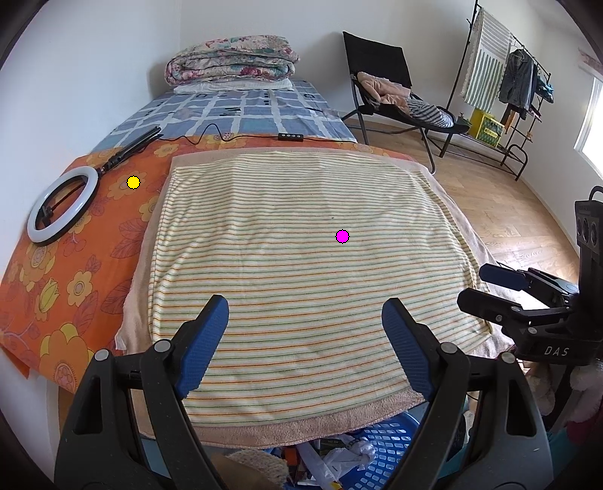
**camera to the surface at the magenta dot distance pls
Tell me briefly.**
About 353mm.

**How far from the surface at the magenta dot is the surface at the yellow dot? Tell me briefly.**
The distance is about 450mm.

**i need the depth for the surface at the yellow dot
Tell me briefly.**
The surface at the yellow dot sits about 401mm away.

